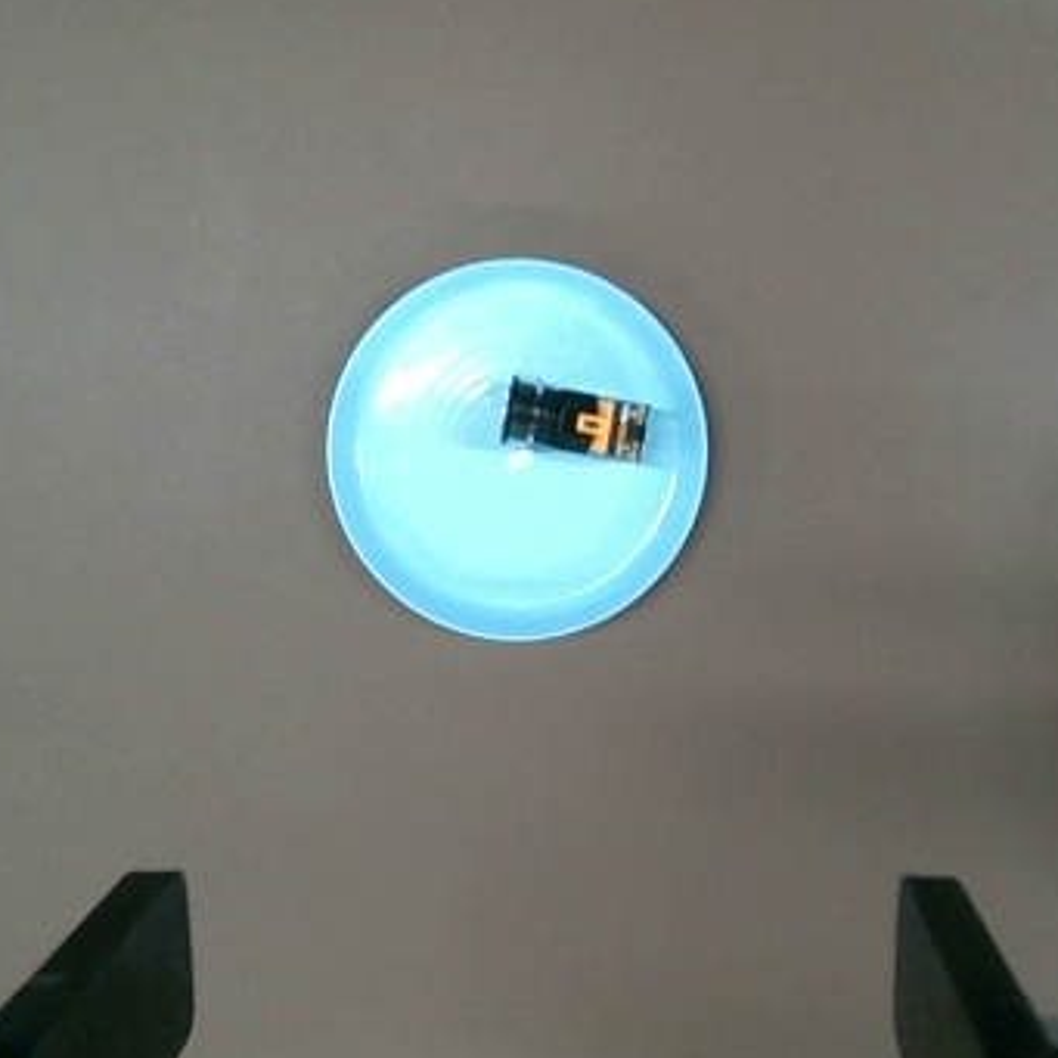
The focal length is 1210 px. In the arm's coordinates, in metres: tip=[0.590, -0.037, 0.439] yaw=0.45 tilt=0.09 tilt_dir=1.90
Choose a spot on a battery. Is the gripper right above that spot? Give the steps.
Battery: pixel (541, 414)
Spot straight below the gripper: (590, 619)
Gap right in the picture: about -0.020 m
Gap up in the picture: about 0.099 m
Picture right, in the arm's axes = (cos(yaw), sin(yaw)) = (cos(0.45), sin(0.45)) = (0.900, 0.435)
Picture up, in the arm's axes = (-sin(yaw), cos(yaw)) = (-0.435, 0.900)
Move = gap right * picture right + gap up * picture up = -0.020 * (0.900, 0.435) + 0.099 * (-0.435, 0.900) = (-0.061, 0.080) m
Goal = tip + move = (0.590, -0.037) + (-0.061, 0.080) = (0.529, 0.043) m
Distance to move = sqrt((-0.061)^2 + 0.080^2) = 0.101 m
Lined up (within 0.02 m)? 0.101 >= 0.02, so no
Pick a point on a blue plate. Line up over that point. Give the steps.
Blue plate: pixel (501, 538)
Spot straight below the gripper: (590, 619)
Gap right in the picture: about -0.043 m
Gap up in the picture: about 0.040 m
Picture right, in the arm's axes = (cos(yaw), sin(yaw)) = (cos(0.45), sin(0.45)) = (0.900, 0.435)
Picture up, in the arm's axes = (-sin(yaw), cos(yaw)) = (-0.435, 0.900)
Move = gap right * picture right + gap up * picture up = -0.043 * (0.900, 0.435) + 0.040 * (-0.435, 0.900) = (-0.056, 0.017) m
Goal = tip + move = (0.590, -0.037) + (-0.056, 0.017) = (0.534, -0.020) m
Distance to move = sqrt((-0.056)^2 + 0.017^2) = 0.059 m
Lined up already (within 0.02 m)? 0.059 >= 0.02, so no
